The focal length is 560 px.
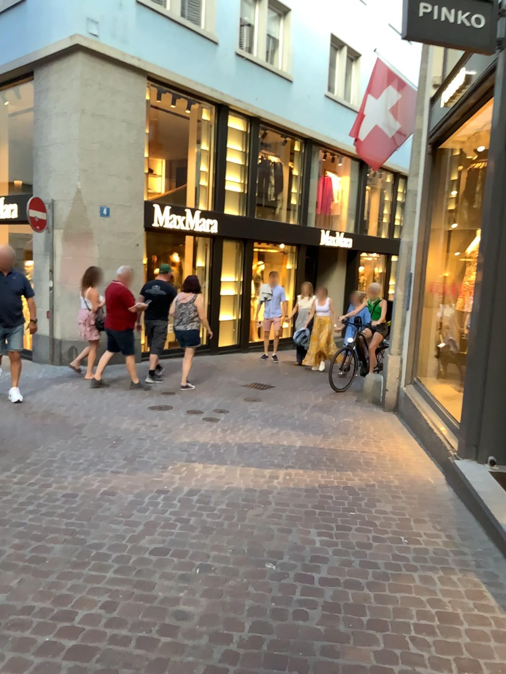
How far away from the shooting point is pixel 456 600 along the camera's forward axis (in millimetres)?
2512

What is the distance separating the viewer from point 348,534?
317 cm

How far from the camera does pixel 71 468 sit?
13.3 feet

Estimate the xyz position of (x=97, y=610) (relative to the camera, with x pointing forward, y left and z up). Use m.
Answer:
(2.31, 0.63, -1.15)

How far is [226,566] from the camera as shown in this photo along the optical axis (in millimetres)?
2732

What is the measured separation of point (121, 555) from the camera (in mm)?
2791

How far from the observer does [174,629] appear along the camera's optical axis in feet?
7.25

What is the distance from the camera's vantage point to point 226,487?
12.7ft

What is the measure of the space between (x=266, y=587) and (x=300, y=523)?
77 cm

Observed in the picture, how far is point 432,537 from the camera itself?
3176 millimetres

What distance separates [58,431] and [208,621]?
3101 millimetres

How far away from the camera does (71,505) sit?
3.40m

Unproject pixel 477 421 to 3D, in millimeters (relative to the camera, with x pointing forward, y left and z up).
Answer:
(4031, -1607, -655)

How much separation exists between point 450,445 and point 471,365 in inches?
31.5

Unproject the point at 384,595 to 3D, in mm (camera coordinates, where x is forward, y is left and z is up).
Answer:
(2523, -594, -1187)

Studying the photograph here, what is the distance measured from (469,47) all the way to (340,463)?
10.3ft
